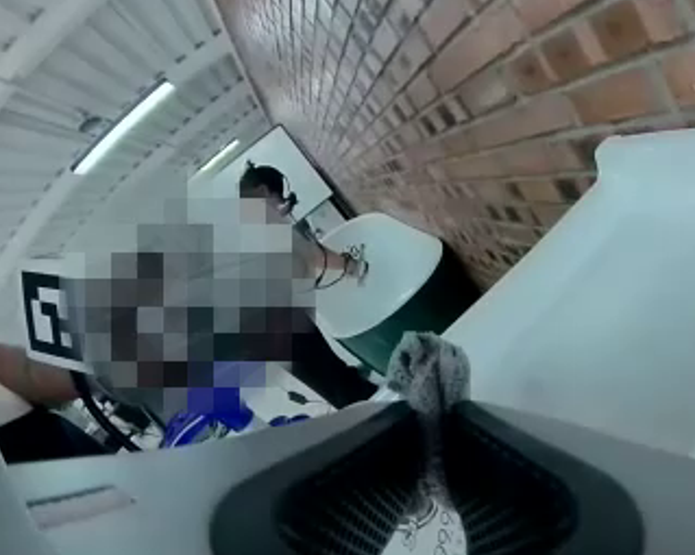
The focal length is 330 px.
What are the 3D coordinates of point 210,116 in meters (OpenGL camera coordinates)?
(-1.732, 1.878, -3.743)

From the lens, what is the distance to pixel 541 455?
0.065m

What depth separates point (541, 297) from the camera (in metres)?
0.258

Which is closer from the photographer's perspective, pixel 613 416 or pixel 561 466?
pixel 561 466

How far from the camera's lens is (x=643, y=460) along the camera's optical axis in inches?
2.08

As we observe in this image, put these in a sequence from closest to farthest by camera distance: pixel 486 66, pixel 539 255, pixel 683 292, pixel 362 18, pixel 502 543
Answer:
1. pixel 502 543
2. pixel 683 292
3. pixel 539 255
4. pixel 486 66
5. pixel 362 18

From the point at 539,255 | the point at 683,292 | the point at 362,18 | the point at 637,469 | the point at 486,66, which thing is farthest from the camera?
the point at 362,18

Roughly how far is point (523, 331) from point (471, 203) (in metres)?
0.562

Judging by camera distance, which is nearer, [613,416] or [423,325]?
[613,416]

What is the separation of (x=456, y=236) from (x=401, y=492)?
103.4 cm

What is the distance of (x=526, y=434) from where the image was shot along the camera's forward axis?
76mm

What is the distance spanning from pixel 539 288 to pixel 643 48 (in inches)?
9.39

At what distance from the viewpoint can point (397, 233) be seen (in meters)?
1.631

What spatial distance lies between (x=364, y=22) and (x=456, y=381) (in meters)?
0.685

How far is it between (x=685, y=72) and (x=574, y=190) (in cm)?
25.0

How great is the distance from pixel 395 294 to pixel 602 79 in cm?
99.8

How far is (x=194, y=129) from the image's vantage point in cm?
379.7

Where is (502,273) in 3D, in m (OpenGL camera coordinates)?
(0.465, 0.008, -0.922)

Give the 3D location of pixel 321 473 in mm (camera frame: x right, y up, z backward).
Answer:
(-8, -45, -72)

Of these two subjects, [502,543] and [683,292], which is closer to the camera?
[502,543]

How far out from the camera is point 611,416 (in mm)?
159

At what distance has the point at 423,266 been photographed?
3.892ft

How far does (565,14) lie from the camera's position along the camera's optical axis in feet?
0.673
